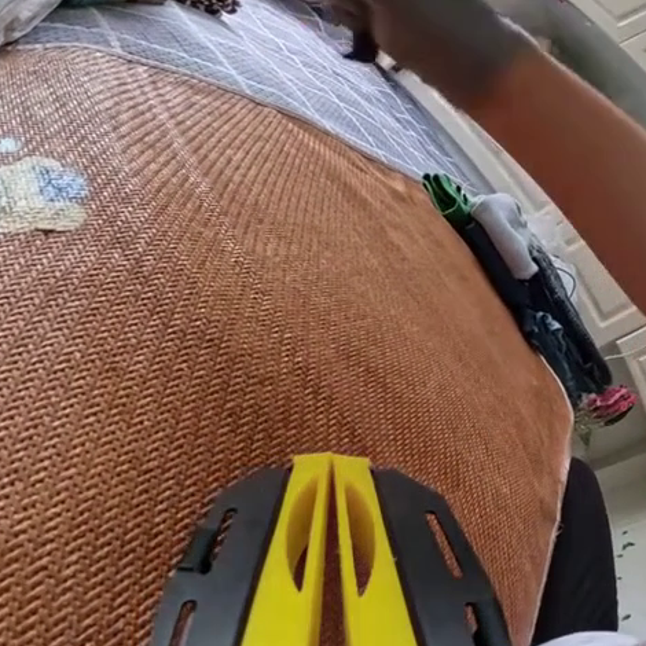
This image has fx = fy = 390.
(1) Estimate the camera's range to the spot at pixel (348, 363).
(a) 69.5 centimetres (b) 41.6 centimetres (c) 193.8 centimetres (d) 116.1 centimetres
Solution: b
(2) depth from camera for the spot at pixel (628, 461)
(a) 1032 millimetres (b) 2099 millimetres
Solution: b
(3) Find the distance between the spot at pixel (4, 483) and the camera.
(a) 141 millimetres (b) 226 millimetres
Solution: a
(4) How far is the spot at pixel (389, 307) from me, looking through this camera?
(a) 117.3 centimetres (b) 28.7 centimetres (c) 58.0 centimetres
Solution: c
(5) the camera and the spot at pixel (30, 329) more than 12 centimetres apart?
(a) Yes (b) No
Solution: a
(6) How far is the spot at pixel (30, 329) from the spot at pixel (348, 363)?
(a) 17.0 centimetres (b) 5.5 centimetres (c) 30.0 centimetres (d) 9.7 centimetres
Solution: c
